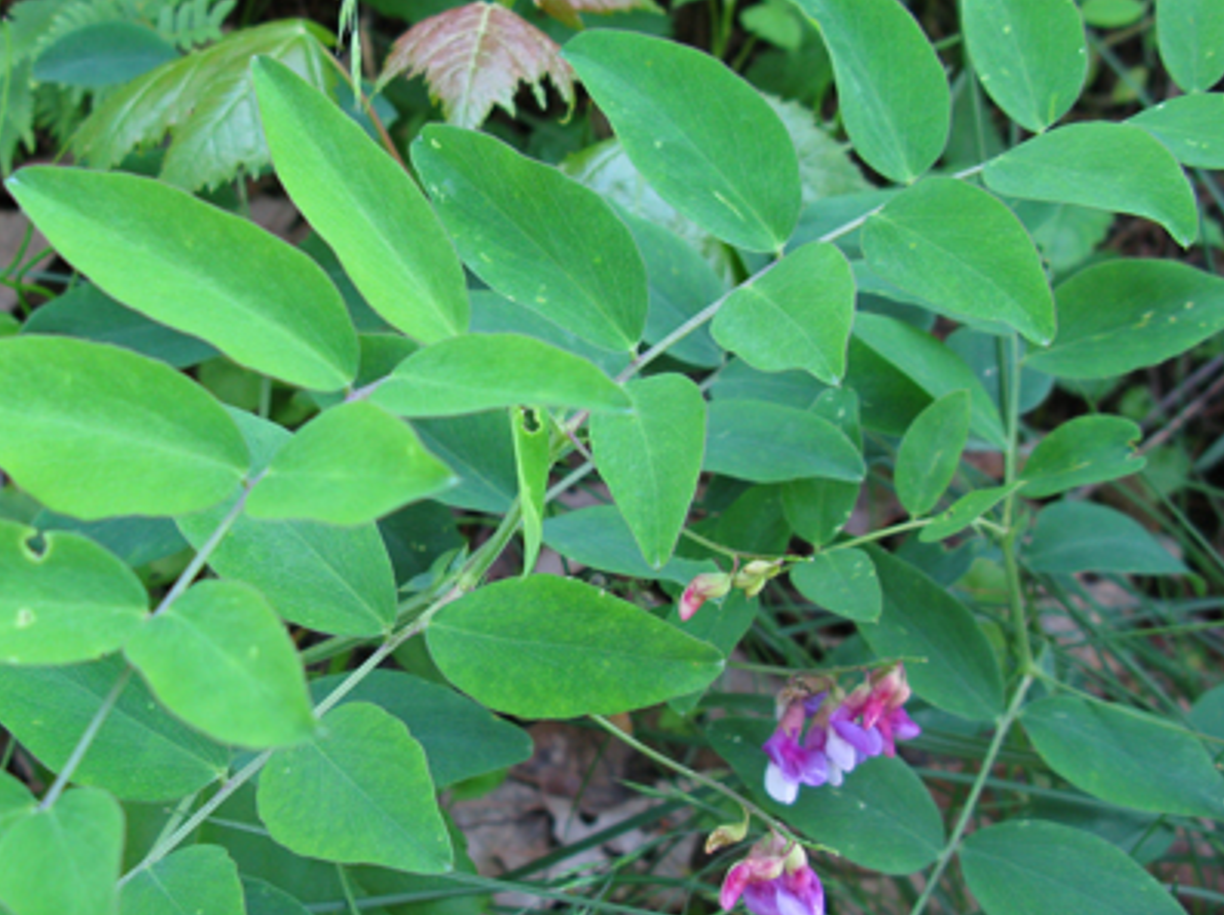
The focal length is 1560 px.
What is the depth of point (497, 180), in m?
0.218
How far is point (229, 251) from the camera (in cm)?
18.6
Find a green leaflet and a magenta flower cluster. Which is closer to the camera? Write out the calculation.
Green leaflet: at (69, 423), depth ≈ 17.0 cm
Magenta flower cluster: at (833, 731), depth ≈ 25.8 cm
Comparison: 17.0 < 25.8
Answer: green leaflet
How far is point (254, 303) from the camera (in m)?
0.187
